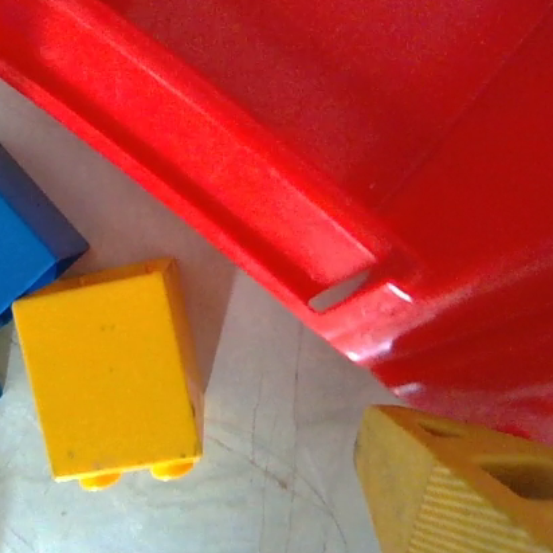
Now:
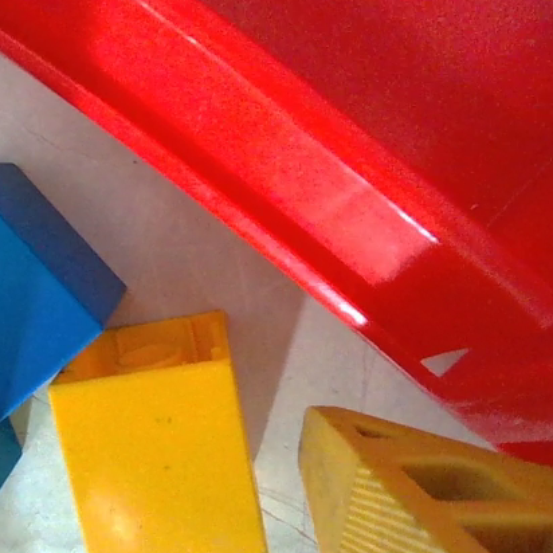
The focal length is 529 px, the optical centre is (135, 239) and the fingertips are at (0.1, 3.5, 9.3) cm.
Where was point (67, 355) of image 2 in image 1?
[29, 280]
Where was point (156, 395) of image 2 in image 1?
[104, 306]
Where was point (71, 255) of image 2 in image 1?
[35, 205]
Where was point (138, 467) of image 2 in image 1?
[88, 370]
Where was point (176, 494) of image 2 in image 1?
[120, 392]
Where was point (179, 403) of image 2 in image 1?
[121, 312]
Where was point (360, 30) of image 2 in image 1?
[285, 51]
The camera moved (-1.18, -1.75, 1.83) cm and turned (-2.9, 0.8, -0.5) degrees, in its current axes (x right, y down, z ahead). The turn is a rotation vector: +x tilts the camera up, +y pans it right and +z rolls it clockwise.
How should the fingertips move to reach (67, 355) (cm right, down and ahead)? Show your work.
In image 1: (29, 280)
Lens distortion: small
With the camera's turn undone = (29, 280) rotated by (2.9, -0.8, 0.5) degrees = (21, 252)
Disparity in y = 252 - 355 = -103 px
Pixels from centre = 252 - 239 = 13 px
Depth = (focal length · move down - pixels from centre · move ahead) / disparity = (529 · (-1.75) - 13 · 1.83) / (-103) = (-925.75 - 23.79) / (-103) = -949.54 / (-103) = 9.2 cm
Right of the camera = (x - centre x) · depth / focal length = (67 - 135) · 9.2 / 529 = -1.2 cm
Down from the camera = (y - centre y) · depth / focal length = (355 - 239) · 9.2 / 529 = 2.0 cm
Offset = (right, down, depth) - fingertips = (-1.2, 2.0, 9.2) - (0.1, 3.5, 9.3) = (-1.3, -1.5, -0.1) cm
Would the fingertips close on that exact spot? maybe
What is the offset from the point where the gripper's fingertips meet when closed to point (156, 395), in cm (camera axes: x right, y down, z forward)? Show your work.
In image 1: (104, 306)
Lens distortion: small
With the camera's turn undone = (104, 306) rotated by (2.9, -0.8, 0.5) degrees = (96, 279)
Disparity in y = 279 - 395 = -116 px
Pixels from centre = 279 - 239 = 40 px
Depth = (focal length · move down - pixels from centre · move ahead) / disparity = (529 · (-1.75) - 40 · 1.83) / (-116) = (-925.75 - 73.2) / (-116) = -998.95 / (-116) = 8.6 cm
Right of the camera = (x - centre x) · depth / focal length = (156 - 135) · 8.6 / 529 = 0.3 cm
Down from the camera = (y - centre y) · depth / focal length = (395 - 239) · 8.6 / 529 = 2.5 cm
Offset = (right, down, depth) - fingertips = (0.3, 2.5, 8.6) - (0.1, 3.5, 9.3) = (0.2, -1.0, -0.7) cm
Would the fingertips close on that exact spot? maybe
